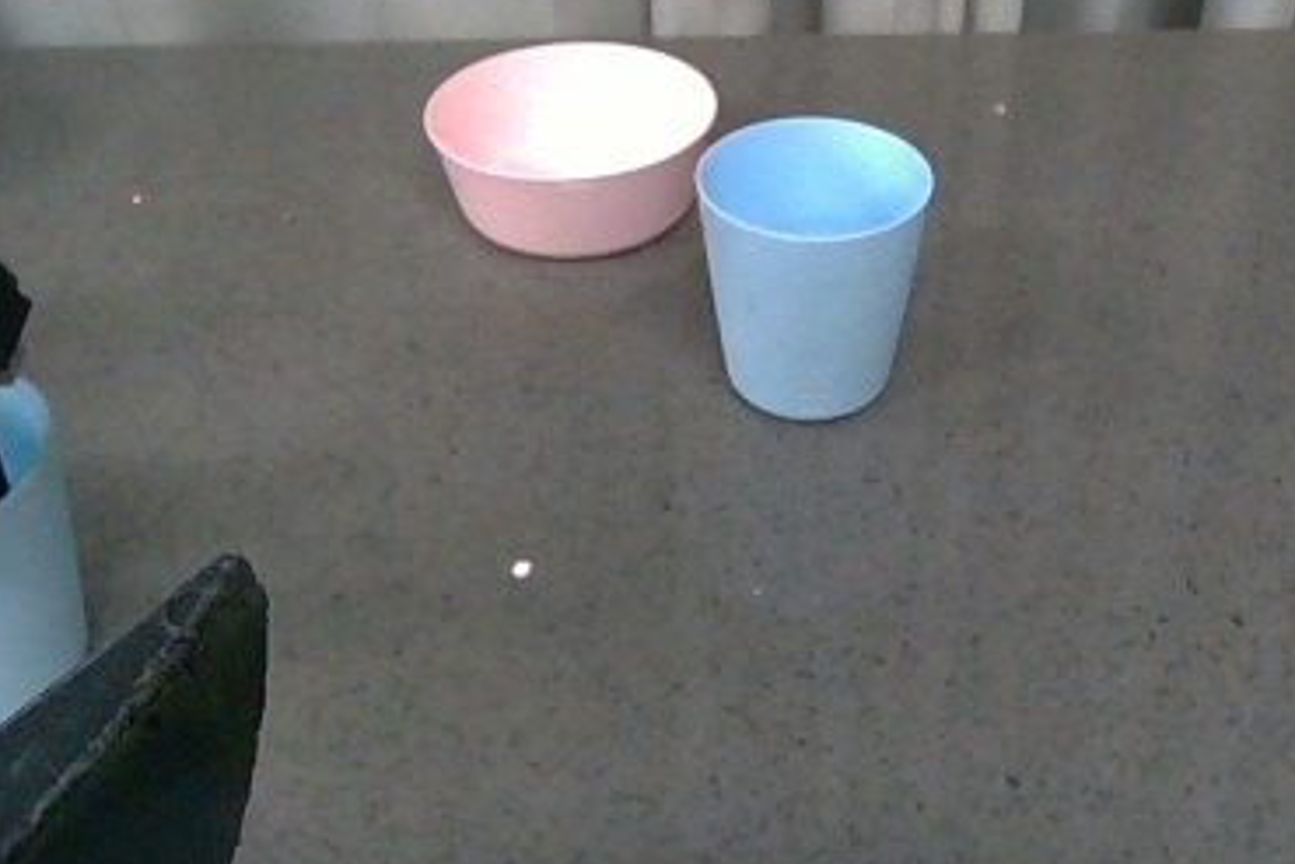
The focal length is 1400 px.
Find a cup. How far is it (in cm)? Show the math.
Pixel: (810, 204)
Endpoints: (815, 117), (815, 418)
Span in pixels = 418 − 117 = 301 px
Real span ≈ 10.6 cm
Distance = focal length × real span / span in pixels = 1400 × 10.6 / 301 = 49.3 cm
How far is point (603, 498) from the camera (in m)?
0.45
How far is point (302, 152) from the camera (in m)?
0.64
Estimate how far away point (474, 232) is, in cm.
58.3
